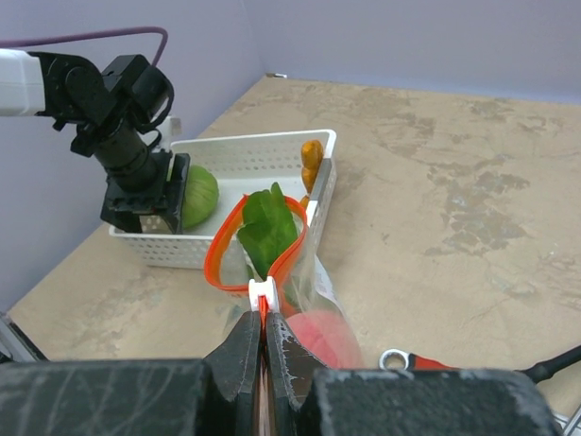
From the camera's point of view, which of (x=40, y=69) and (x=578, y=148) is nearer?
(x=40, y=69)

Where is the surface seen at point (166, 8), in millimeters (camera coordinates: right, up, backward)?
(-229, 386, -741)

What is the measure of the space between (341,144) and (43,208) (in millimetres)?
513

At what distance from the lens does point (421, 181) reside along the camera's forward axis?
1.941 feet

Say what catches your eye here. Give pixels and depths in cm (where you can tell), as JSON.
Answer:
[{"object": "red-handled wrench", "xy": [419, 363]}, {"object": "white slider", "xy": [263, 292], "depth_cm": 14.9}]

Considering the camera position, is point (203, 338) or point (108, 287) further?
point (108, 287)

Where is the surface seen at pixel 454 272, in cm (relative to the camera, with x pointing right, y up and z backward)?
(18.7, -6.3, -47.7)

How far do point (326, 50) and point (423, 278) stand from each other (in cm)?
54.6

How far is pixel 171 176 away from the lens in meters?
0.546

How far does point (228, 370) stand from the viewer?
8.6 centimetres

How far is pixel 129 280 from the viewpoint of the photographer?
60.8cm

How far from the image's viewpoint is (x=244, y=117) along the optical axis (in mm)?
855

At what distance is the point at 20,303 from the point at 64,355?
0.551ft

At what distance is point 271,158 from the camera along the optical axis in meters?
0.653

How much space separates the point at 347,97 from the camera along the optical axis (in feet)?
2.613

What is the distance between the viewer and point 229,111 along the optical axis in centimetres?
88.9

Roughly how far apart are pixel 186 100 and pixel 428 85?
468mm
